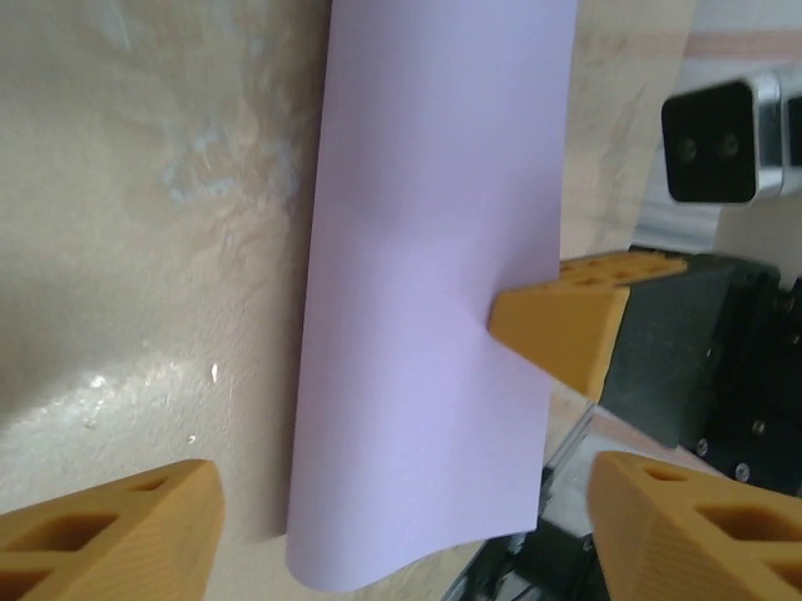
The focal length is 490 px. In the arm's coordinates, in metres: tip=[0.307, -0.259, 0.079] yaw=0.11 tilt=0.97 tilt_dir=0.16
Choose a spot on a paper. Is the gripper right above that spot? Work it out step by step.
Paper: pixel (421, 425)
Going straight down, the gripper lands at: (198, 372)
Error right in the image ≈ 0.048 m
Error up in the image ≈ -0.029 m
Image right, in the arm's axes = (cos(yaw), sin(yaw)) = (cos(0.11), sin(0.11)) = (0.994, 0.110)
Image up, in the arm's axes = (-sin(yaw), cos(yaw)) = (-0.110, 0.994)
Move = error right × image right + error up × image up = 0.048 × (0.994, 0.110) + (-0.029) × (-0.110, 0.994) = (0.051, -0.024) m
New position = tip + move = (0.307, -0.259) + (0.051, -0.024) = (0.358, -0.283) m
Length of the move = √(0.051² + (-0.024)²) = 0.056 m
Lined up (within 0.02 m)? 0.056 ≥ 0.02, so no
